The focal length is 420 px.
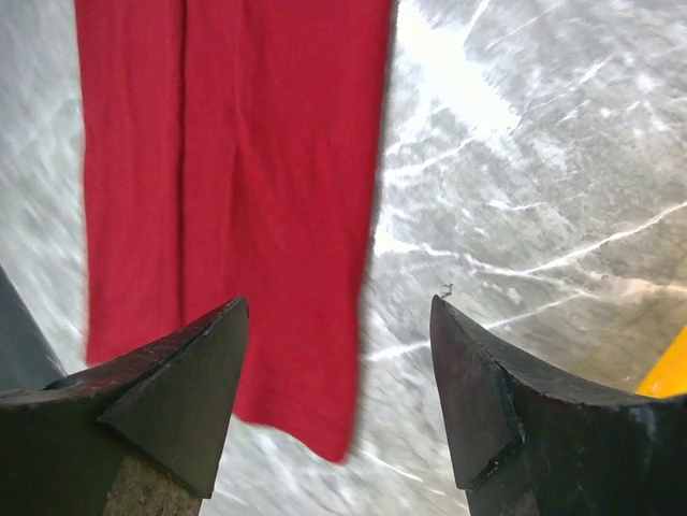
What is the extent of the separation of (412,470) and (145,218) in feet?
0.893

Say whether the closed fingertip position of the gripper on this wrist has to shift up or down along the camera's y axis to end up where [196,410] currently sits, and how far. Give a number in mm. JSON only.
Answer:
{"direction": "down", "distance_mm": 19}

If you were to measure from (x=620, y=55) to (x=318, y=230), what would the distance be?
0.183 metres

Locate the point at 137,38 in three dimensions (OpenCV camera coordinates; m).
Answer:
(-0.158, -0.160, 0.308)

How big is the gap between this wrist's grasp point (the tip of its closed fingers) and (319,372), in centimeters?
14.8

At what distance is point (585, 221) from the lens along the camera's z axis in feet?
0.686

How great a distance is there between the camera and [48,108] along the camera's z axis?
1.243ft

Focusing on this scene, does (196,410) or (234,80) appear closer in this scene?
(196,410)

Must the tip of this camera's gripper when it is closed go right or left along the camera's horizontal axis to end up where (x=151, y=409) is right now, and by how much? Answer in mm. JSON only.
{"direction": "left", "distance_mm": 33}

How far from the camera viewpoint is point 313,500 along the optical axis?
307 mm

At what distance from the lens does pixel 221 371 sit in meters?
0.119

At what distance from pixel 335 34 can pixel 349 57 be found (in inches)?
0.65

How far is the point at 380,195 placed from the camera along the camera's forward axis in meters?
0.254

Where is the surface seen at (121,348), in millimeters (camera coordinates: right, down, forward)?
(-203, 82, 370)

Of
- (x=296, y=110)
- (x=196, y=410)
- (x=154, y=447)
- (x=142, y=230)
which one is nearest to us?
(x=154, y=447)

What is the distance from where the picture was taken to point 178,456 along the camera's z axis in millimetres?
91

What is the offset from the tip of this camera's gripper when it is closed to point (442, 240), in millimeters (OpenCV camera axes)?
(57, -27, 92)

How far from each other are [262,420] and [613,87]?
0.973 ft

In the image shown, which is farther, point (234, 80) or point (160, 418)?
point (234, 80)

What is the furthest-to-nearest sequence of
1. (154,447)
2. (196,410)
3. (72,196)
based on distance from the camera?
(72,196), (196,410), (154,447)

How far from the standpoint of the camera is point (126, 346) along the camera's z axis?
366 millimetres

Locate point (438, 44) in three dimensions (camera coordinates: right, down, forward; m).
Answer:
(0.047, -0.115, 0.228)

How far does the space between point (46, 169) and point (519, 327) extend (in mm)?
428

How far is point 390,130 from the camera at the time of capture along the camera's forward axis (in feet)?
0.806

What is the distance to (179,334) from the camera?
107 millimetres

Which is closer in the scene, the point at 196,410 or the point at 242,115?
the point at 196,410

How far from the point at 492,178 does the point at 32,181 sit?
42.4 centimetres
